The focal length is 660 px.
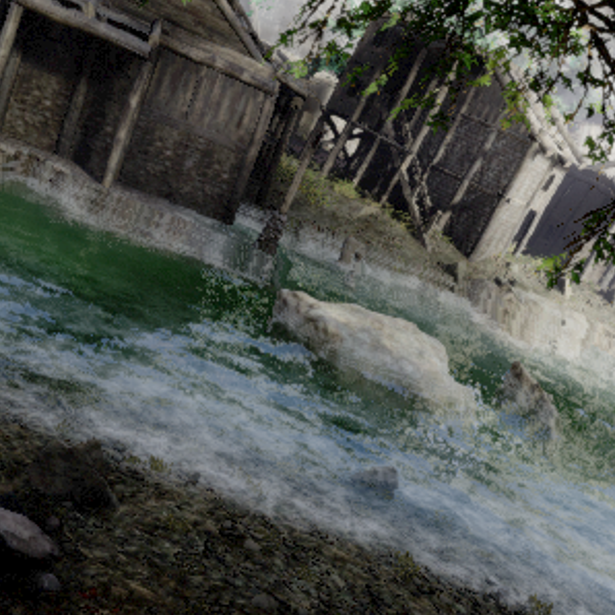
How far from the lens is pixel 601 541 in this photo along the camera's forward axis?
17336 millimetres

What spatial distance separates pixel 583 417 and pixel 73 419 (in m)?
21.9

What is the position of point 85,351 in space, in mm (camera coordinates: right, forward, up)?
(-4988, 14298, -989)

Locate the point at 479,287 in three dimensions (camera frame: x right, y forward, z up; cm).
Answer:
(844, 3526, 78)

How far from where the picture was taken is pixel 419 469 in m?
16.2

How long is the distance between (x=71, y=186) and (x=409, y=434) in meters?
15.0

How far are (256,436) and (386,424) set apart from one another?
18.6 ft

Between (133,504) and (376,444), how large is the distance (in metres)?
9.11

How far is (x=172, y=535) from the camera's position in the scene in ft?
26.4

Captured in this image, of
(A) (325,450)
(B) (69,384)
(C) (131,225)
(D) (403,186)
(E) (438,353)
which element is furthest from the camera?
(D) (403,186)

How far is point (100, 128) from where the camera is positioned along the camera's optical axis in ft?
85.1

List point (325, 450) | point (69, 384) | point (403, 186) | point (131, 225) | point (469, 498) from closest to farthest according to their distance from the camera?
point (69, 384) → point (325, 450) → point (469, 498) → point (131, 225) → point (403, 186)

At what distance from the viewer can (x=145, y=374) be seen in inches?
571

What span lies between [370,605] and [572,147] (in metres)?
36.4

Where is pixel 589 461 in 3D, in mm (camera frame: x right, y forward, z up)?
(9169, 22867, -5193)

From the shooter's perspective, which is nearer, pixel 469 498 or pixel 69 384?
pixel 69 384

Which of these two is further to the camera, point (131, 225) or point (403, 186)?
point (403, 186)

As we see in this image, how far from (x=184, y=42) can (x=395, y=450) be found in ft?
57.2

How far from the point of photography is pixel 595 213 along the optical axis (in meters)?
3.89

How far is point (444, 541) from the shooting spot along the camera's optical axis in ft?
40.1

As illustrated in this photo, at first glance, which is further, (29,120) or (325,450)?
(29,120)

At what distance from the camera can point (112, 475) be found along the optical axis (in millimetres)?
9086

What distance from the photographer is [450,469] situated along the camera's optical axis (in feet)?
56.5
